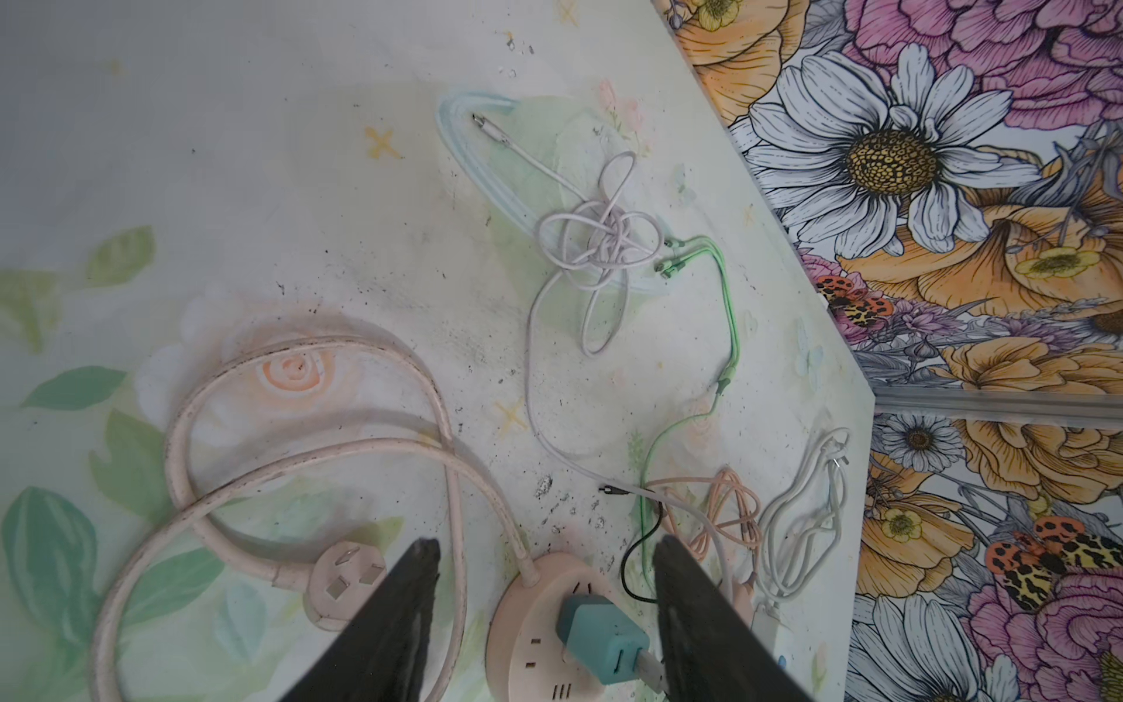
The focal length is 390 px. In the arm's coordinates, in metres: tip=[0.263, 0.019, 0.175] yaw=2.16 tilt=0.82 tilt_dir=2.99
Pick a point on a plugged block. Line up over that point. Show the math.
Plugged block: at (601, 638)
Where the gripper would land: (372, 458)
Gap right in the image ≈ 0.119 m
Gap up in the image ≈ -0.102 m
Image right, in the arm's axes = (cos(yaw), sin(yaw)) = (cos(2.16), sin(2.16)) = (-0.556, 0.831)
Image up, in the arm's axes = (-sin(yaw), cos(yaw)) = (-0.831, -0.556)
Move = gap right × image right + gap up × image up = 0.119 × (-0.556, 0.831) + (-0.102) × (-0.831, -0.556) = (0.019, 0.156) m
New position = tip + move = (0.263, 0.019) + (0.019, 0.156) = (0.282, 0.175) m
Length of the move = √(0.019² + 0.156²) = 0.157 m
Already lined up (within 0.02 m)? 0.157 ≥ 0.02, so no
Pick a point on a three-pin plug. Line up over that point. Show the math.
Three-pin plug: at (347, 578)
Where the gripper would land: (372, 458)
Gap right in the image ≈ -0.015 m
Gap up in the image ≈ -0.049 m
Image right, in the arm's axes = (cos(yaw), sin(yaw)) = (cos(2.16), sin(2.16)) = (-0.556, 0.831)
Image up, in the arm's axes = (-sin(yaw), cos(yaw)) = (-0.831, -0.556)
Move = gap right × image right + gap up × image up = -0.015 × (-0.556, 0.831) + (-0.049) × (-0.831, -0.556) = (0.049, 0.015) m
New position = tip + move = (0.263, 0.019) + (0.049, 0.015) = (0.312, 0.034) m
Length of the move = √(0.049² + 0.015²) = 0.051 m
Already lined up (within 0.02 m)? 0.051 ≥ 0.02, so no
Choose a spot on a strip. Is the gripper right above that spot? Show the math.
Strip: at (534, 607)
Where the gripper would land: (372, 458)
Gap right in the image ≈ 0.098 m
Gap up in the image ≈ -0.095 m
Image right, in the arm's axes = (cos(yaw), sin(yaw)) = (cos(2.16), sin(2.16)) = (-0.556, 0.831)
Image up, in the arm's axes = (-sin(yaw), cos(yaw)) = (-0.831, -0.556)
Move = gap right × image right + gap up × image up = 0.098 × (-0.556, 0.831) + (-0.095) × (-0.831, -0.556) = (0.024, 0.134) m
New position = tip + move = (0.263, 0.019) + (0.024, 0.134) = (0.287, 0.153) m
Length of the move = √(0.024² + 0.134²) = 0.136 m
Lined up (within 0.02 m)? 0.136 ≥ 0.02, so no
